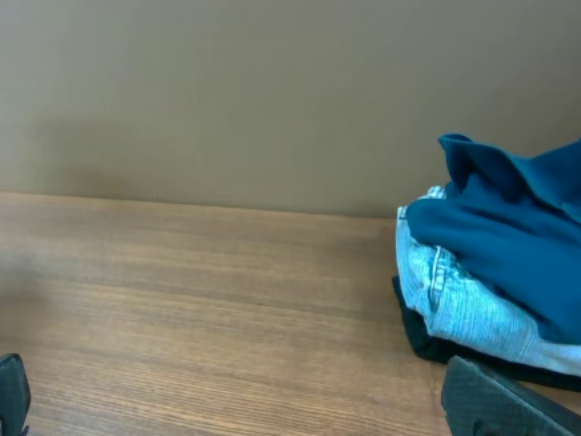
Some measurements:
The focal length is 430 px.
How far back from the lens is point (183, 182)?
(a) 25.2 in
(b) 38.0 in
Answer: a
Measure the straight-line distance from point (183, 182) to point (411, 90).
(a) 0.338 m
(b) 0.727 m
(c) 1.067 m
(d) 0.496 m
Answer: a
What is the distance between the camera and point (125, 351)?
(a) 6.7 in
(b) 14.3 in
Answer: b
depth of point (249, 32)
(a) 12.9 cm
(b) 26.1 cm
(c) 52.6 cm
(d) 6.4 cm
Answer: c
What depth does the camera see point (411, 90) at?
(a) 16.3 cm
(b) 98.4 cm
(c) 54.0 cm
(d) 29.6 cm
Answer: c
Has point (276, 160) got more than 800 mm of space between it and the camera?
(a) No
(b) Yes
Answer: a
